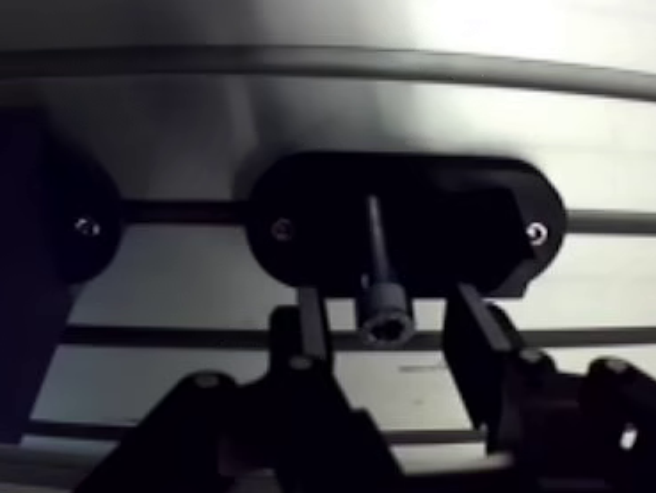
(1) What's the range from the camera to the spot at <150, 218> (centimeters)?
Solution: 21.9 cm
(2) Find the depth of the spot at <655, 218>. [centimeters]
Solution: 23.5 cm
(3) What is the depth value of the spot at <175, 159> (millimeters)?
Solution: 206 mm
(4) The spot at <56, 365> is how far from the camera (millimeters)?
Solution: 242 mm
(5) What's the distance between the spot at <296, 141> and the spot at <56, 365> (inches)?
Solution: 5.0 in
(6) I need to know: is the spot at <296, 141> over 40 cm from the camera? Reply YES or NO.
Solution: NO
